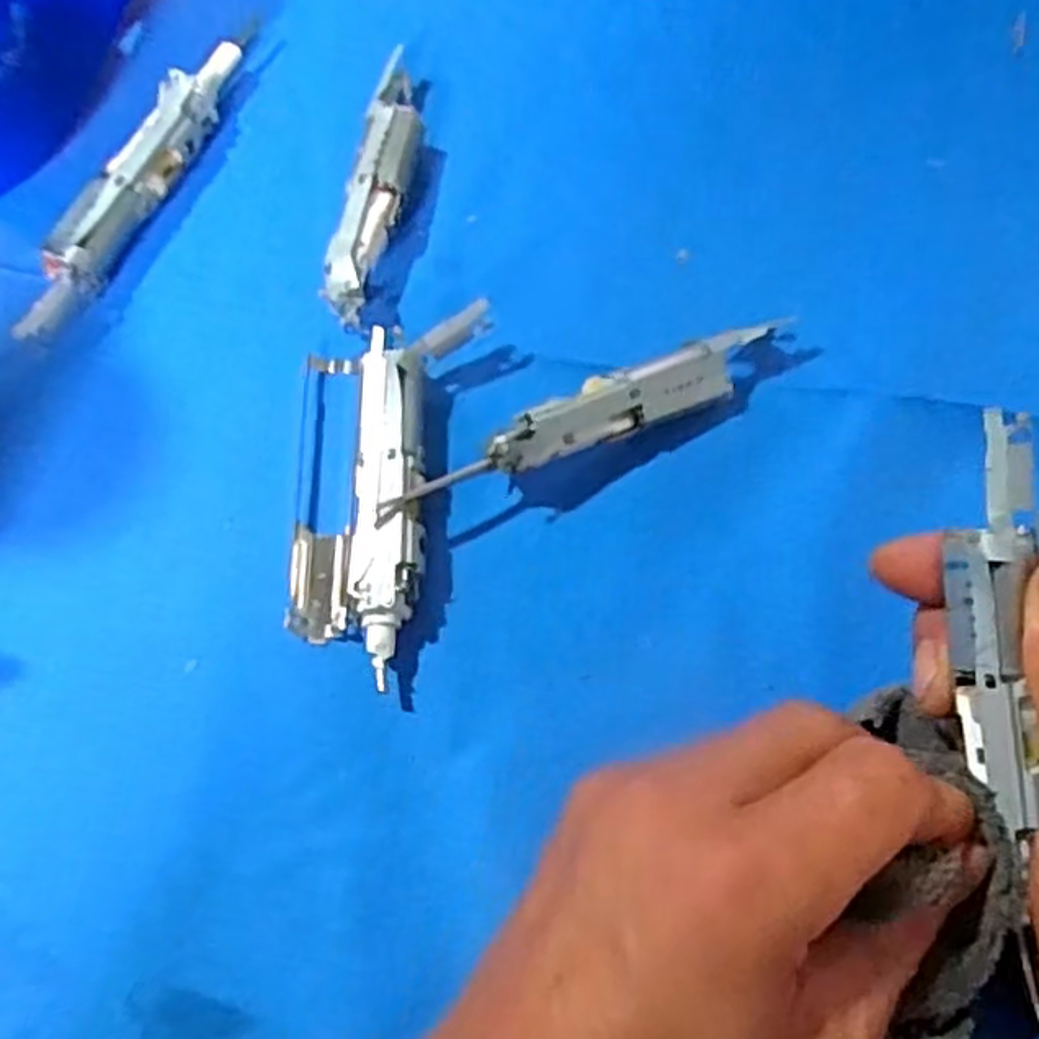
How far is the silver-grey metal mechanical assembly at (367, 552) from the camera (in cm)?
29.1
